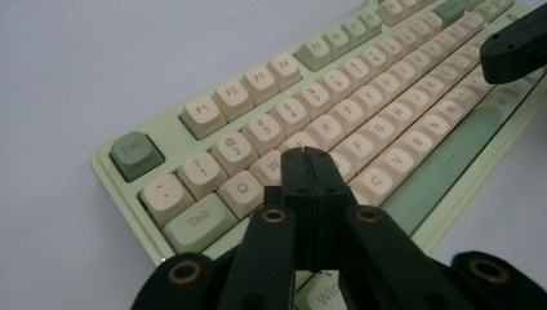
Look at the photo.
Q1. If the gripper fingers can only open to 5 centimetres, is the Esc key located at (134, 154) too wide to fit between them?
A1. no

Q2. quick one: in the image, would the Tab key located at (196, 220) go down or up to get to the green space bar located at (444, 160)?
A2. up

Q3. When the green space bar located at (444, 160) is moved to the Tab key located at (196, 220), does it go right or left in the photo?
A3. left

Q4. If the robot picked up the Tab key located at (196, 220) and carried it over to the Esc key located at (134, 154), would it move up or down in the image?
A4. up

Q5. Where the Esc key located at (134, 154) is the reference, is the green space bar located at (444, 160) right or left of it in the photo?
A5. right

Q6. Would the Tab key located at (196, 220) be narrow enough to fit between fingers spread 3.1 centimetres apart?
A6. yes

